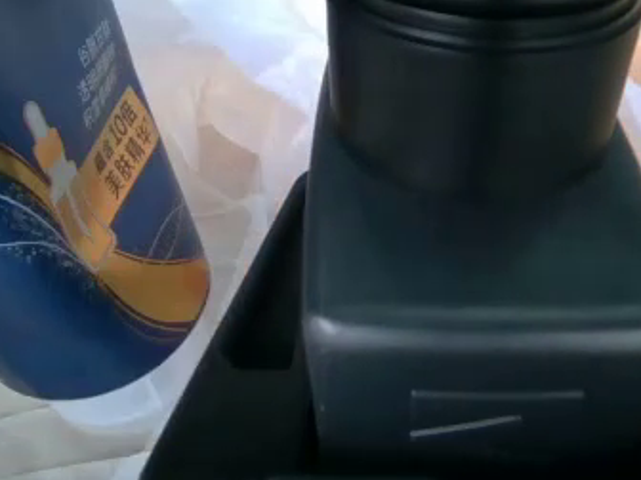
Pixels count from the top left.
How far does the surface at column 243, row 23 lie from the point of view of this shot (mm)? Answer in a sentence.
The surface at column 243, row 23 appears at a camera distance of 197 millimetres.
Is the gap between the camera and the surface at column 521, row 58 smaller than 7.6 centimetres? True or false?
true
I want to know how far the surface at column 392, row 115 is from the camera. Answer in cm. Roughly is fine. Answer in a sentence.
The surface at column 392, row 115 sits 7 centimetres from the camera.
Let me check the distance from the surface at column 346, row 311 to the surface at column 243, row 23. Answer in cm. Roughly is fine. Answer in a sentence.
Going straight from the surface at column 346, row 311 to the surface at column 243, row 23 covers 16 centimetres.
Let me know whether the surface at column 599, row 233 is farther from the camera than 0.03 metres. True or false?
true
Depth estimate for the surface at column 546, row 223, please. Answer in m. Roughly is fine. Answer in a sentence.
Seen from the camera, the surface at column 546, row 223 lies at a depth of 0.07 metres.
